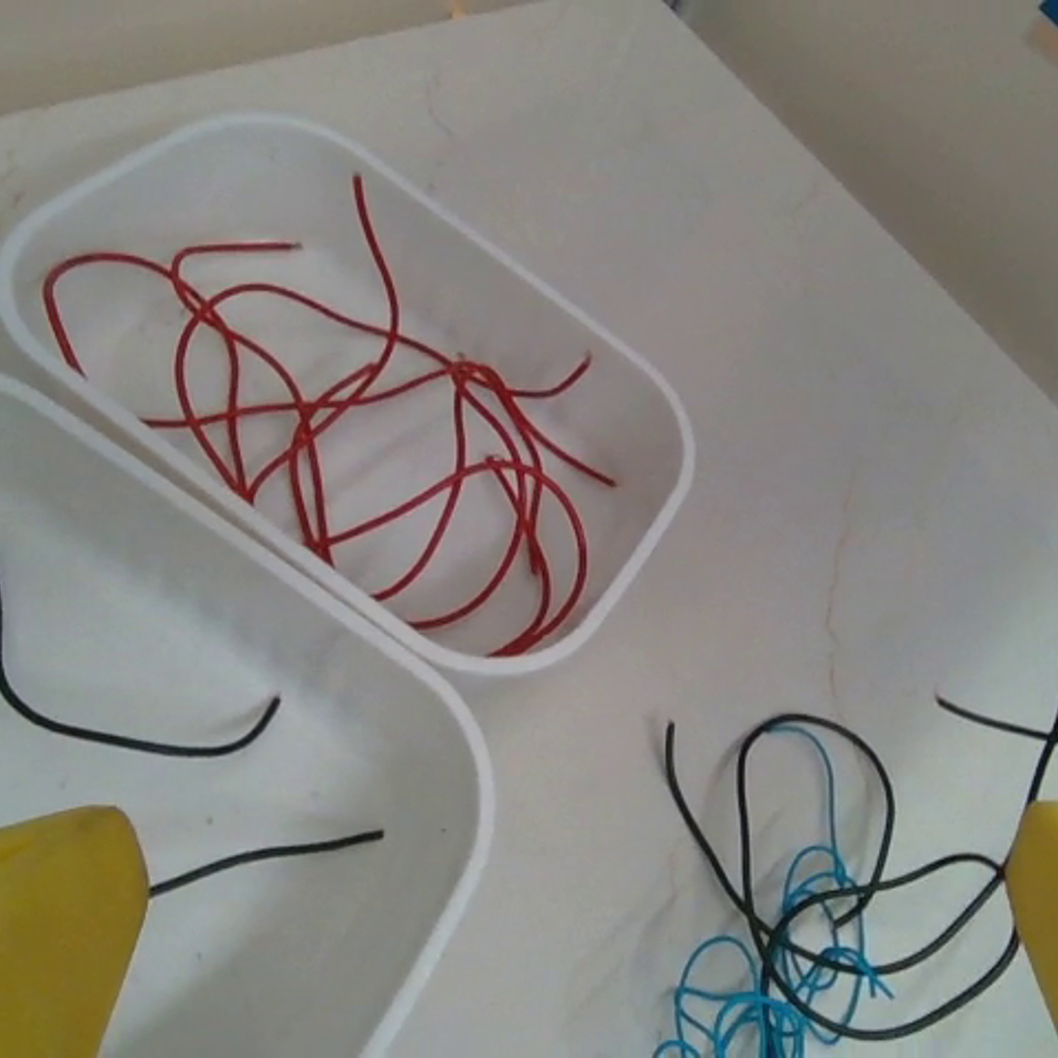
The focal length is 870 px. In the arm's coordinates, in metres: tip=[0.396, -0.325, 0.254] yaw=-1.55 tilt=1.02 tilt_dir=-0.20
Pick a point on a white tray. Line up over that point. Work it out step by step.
White tray: pixel (657, 530)
Where the gripper would land: (342, 973)
Gap right in the image ~ 0.093 m
Gap up in the image ~ 0.147 m
Image right, in the arm's axes = (cos(yaw), sin(yaw)) = (cos(-1.55), sin(-1.55)) = (0.021, -1.000)
Image up, in the arm's axes = (-sin(yaw), cos(yaw)) = (1.000, 0.021)
Move = gap right * image right + gap up * image up = 0.093 * (0.021, -1.000) + 0.147 * (1.000, 0.021) = (0.149, -0.090) m
Goal = tip + move = (0.396, -0.325) + (0.149, -0.090) = (0.545, -0.415) m
Distance to move = sqrt(0.149**2 + (-0.090)**2) = 0.174 m
Lined up to begin with (within 0.02 m)? 0.174 >= 0.02, so no
